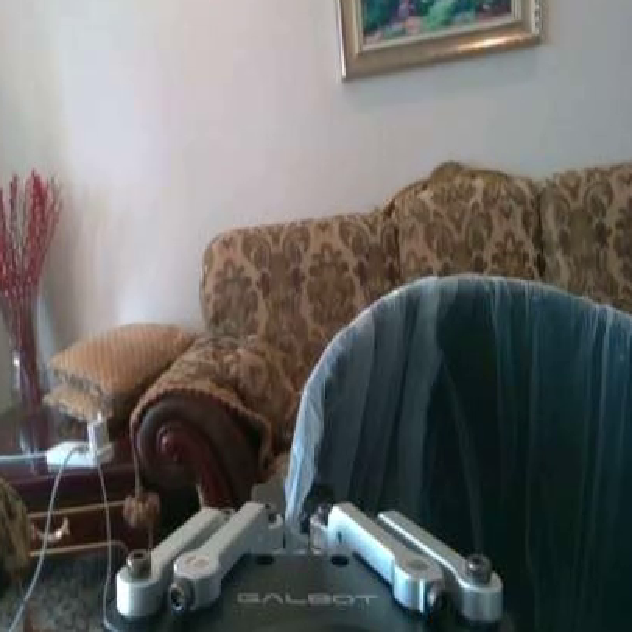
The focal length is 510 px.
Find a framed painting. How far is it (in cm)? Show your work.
Position in the image: (416, 8)
Edges: (340, 14), (541, 8)
Size in the image = √((541 − 340)² + (14 − 8)²) = 201 px
True size ≈ 79.8 cm
Distance = focal length × true size ÷ size in the image = 510 × 79.8 ÷ 201 = 202.5 cm
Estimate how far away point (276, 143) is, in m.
2.146
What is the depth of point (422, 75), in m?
2.091
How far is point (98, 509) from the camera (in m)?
1.464
